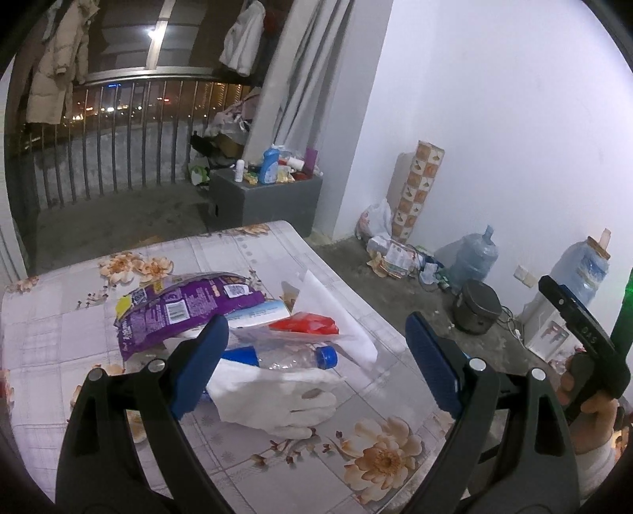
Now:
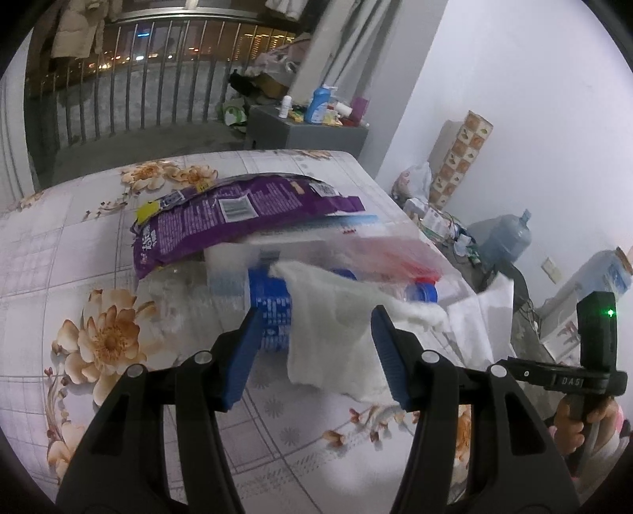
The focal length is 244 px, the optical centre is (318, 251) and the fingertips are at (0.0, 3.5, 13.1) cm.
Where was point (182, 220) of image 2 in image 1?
[144, 320]
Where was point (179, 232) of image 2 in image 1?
[143, 330]
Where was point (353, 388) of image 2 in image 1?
[263, 426]
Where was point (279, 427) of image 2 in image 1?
[221, 451]
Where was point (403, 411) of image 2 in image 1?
[313, 443]
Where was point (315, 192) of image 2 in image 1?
[226, 294]
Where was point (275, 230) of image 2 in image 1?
[201, 326]
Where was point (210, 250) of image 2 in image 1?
[165, 342]
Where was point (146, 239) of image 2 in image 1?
[125, 332]
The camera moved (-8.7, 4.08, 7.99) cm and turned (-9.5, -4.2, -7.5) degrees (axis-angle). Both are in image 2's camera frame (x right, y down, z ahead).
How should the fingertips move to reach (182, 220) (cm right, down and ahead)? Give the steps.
Same point in image 1: (144, 320)
Lens distortion: too large to triangulate
Depth ≈ 16.9 cm
Right of the camera ≈ -10.7 cm
Down from the camera ≈ -2.5 cm
Offset = (right, down, depth) − fingertips = (-10.7, -2.5, 16.9) − (0.0, 3.5, 13.1) = (-10.7, -6.0, 3.8) cm
Is that point where the fingertips would close? no
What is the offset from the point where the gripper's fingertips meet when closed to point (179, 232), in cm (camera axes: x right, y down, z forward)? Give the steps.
Same point in image 1: (143, 330)
Lens distortion: too large to triangulate
Depth ≈ 15.9 cm
Right of the camera ≈ -10.3 cm
Down from the camera ≈ -1.4 cm
Offset = (right, down, depth) − fingertips = (-10.3, -1.4, 15.9) − (0.0, 3.5, 13.1) = (-10.3, -4.9, 2.8) cm
Is that point where the fingertips would close? no
